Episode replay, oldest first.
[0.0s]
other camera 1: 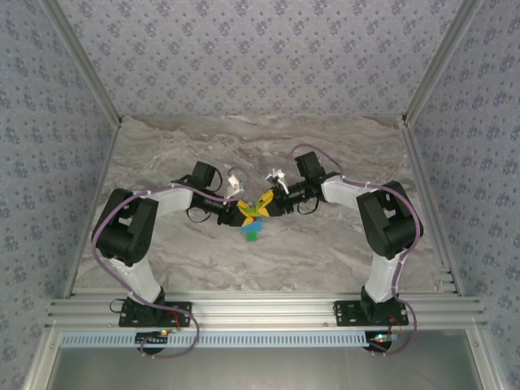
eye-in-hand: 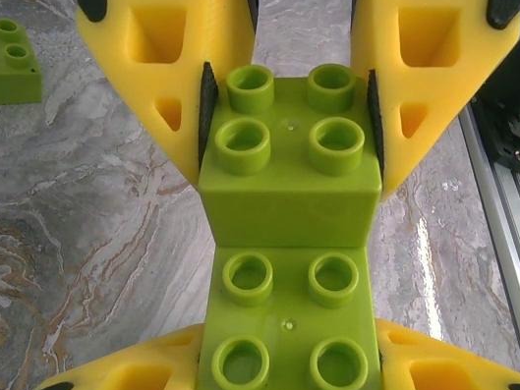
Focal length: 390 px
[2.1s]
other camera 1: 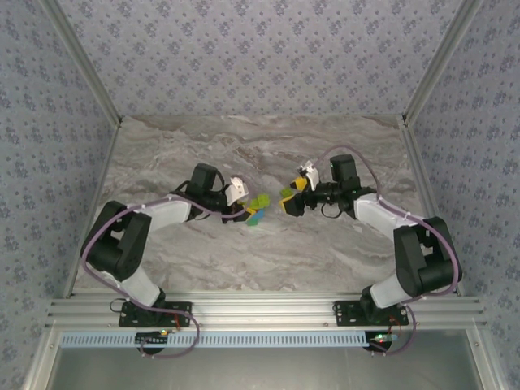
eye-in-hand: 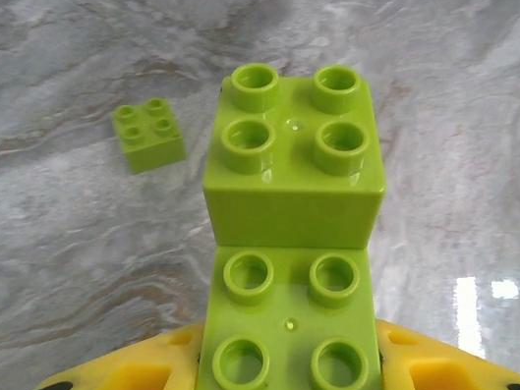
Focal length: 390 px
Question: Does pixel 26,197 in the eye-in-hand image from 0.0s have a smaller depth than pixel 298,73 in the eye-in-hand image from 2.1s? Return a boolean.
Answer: True

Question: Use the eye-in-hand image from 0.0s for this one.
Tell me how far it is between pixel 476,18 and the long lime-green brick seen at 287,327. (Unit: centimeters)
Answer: 6.3 cm

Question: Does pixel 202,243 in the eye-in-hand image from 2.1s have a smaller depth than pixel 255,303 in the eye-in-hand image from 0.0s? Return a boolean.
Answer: False

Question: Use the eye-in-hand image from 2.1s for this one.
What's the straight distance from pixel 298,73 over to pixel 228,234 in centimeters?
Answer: 21.6 cm

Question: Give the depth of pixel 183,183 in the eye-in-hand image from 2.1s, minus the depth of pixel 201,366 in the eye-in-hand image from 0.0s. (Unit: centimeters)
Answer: 15.0 cm

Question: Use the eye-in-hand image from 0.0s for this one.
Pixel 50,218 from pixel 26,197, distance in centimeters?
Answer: 1.3 cm

